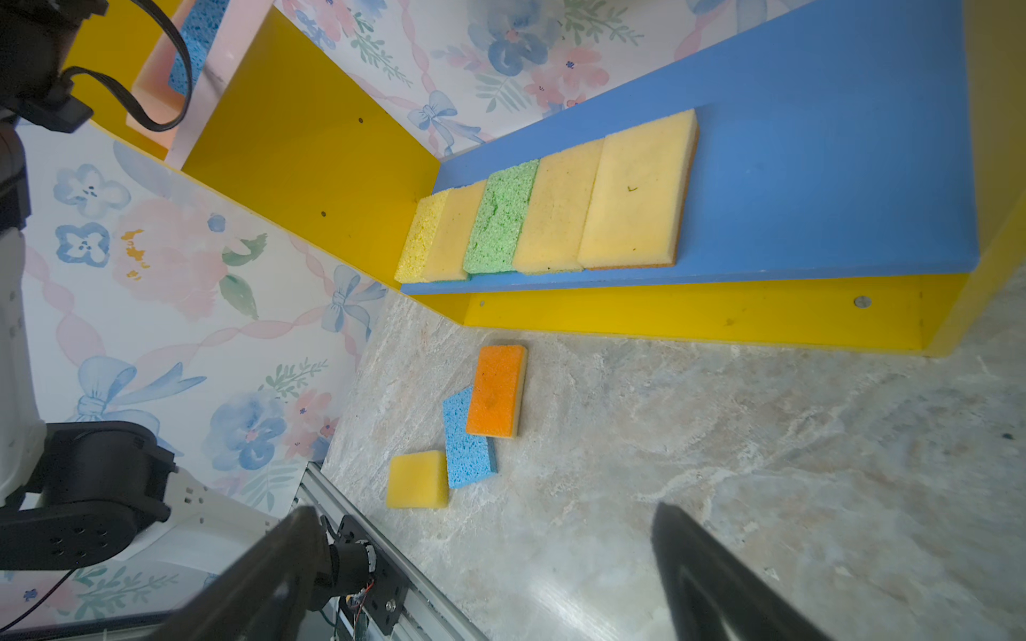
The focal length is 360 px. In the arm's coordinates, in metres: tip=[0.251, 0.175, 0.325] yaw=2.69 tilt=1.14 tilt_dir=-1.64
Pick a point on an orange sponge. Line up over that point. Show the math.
Orange sponge: pixel (493, 419)
Spot straight below the gripper: (715, 538)
Offset right in the image ≈ -0.213 m
Offset up in the image ≈ 0.129 m
Image right, in the arm's axes = (cos(yaw), sin(yaw)) = (cos(2.69), sin(2.69)) = (-0.900, 0.436)
Image up, in the arm's axes = (-sin(yaw), cos(yaw)) = (-0.436, -0.900)
Move = offset right · image right + offset up · image up = -0.213 · (-0.900, 0.436) + 0.129 · (-0.436, -0.900) = (0.135, -0.209) m
Target = tip + move = (0.251, 0.175) + (0.135, -0.209) = (0.386, -0.034) m
Length of the move = √(0.135² + (-0.209)²) = 0.249 m
Lined up before the move (within 0.02 m)? 0.249 ≥ 0.02, so no
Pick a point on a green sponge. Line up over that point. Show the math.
Green sponge: pixel (511, 183)
Spot straight below the gripper: (715, 538)
Offset right in the image ≈ -0.074 m
Offset up in the image ≈ 0.312 m
Image right, in the arm's axes = (cos(yaw), sin(yaw)) = (cos(2.69), sin(2.69)) = (-0.900, 0.436)
Image up, in the arm's axes = (-sin(yaw), cos(yaw)) = (-0.436, -0.900)
Move = offset right · image right + offset up · image up = -0.074 · (-0.900, 0.436) + 0.312 · (-0.436, -0.900) = (-0.069, -0.313) m
Target = tip + move = (0.251, 0.175) + (-0.069, -0.313) = (0.182, -0.138) m
Length of the move = √((-0.069)² + (-0.313)²) = 0.321 m
Lined up before the move (within 0.02 m)? 0.321 ≥ 0.02, so no
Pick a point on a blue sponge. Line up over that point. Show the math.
Blue sponge: pixel (468, 450)
Spot straight below the gripper: (715, 538)
Offset right in the image ≈ -0.269 m
Offset up in the image ≈ 0.104 m
Image right, in the arm's axes = (cos(yaw), sin(yaw)) = (cos(2.69), sin(2.69)) = (-0.900, 0.436)
Image up, in the arm's axes = (-sin(yaw), cos(yaw)) = (-0.436, -0.900)
Move = offset right · image right + offset up · image up = -0.269 · (-0.900, 0.436) + 0.104 · (-0.436, -0.900) = (0.197, -0.211) m
Target = tip + move = (0.251, 0.175) + (0.197, -0.211) = (0.448, -0.036) m
Length of the move = √(0.197² + (-0.211)²) = 0.289 m
Lined up before the move (within 0.02 m)? 0.289 ≥ 0.02, so no
